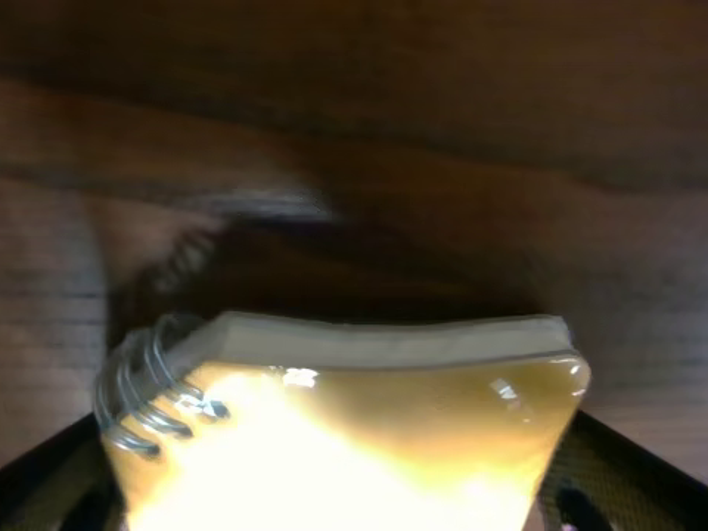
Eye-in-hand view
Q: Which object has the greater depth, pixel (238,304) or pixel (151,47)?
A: pixel (238,304)
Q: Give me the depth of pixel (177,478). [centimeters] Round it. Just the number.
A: 8
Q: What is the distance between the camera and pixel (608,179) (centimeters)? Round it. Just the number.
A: 8
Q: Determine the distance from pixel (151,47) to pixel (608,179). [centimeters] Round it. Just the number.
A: 7
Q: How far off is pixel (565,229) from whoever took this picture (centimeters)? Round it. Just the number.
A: 8
